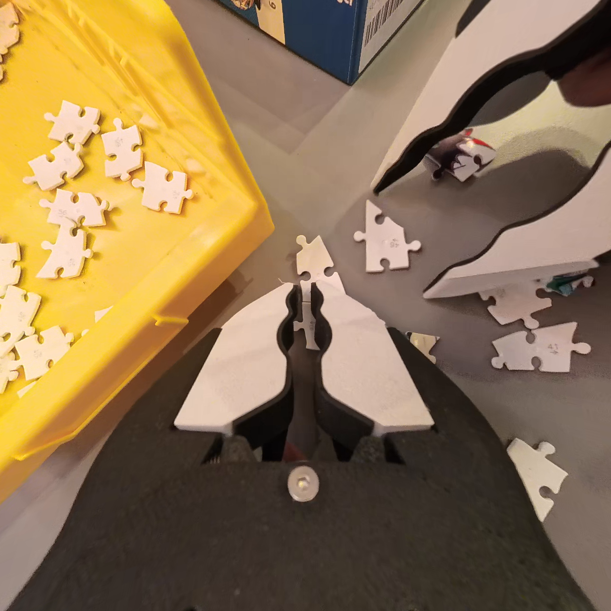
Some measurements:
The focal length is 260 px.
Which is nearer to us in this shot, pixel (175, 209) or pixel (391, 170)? Pixel (391, 170).
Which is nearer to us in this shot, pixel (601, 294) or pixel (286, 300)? Pixel (286, 300).
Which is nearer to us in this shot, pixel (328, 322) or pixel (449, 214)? Pixel (328, 322).
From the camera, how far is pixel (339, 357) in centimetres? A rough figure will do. 8 centimetres.
